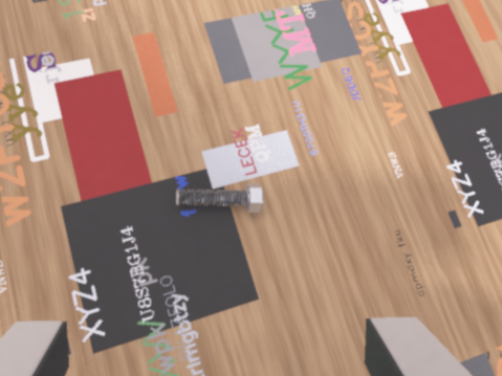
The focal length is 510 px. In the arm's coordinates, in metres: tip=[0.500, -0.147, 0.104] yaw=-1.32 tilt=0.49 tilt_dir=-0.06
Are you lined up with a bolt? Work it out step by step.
Bolt: at (224, 197)
Spot straight below the gripper: (167, 321)
Error right in the picture ≈ 0.026 m
Error up in the picture ≈ 0.055 m
Picture right, in the arm's axes = (cos(yaw), sin(yaw)) = (cos(-1.32), sin(-1.32)) = (0.248, -0.969)
Picture up, in the arm's axes = (-sin(yaw), cos(yaw)) = (0.969, 0.248)
Move = error right × picture right + error up × picture up = 0.026 × (0.248, -0.969) + 0.055 × (0.969, 0.248) = (0.060, -0.012) m
Target = tip + move = (0.500, -0.147) + (0.060, -0.012) = (0.560, -0.159) m
Length of the move = √(0.060² + (-0.012)²) = 0.061 m
Lined up (within 0.02 m)? 0.061 ≥ 0.02, so no
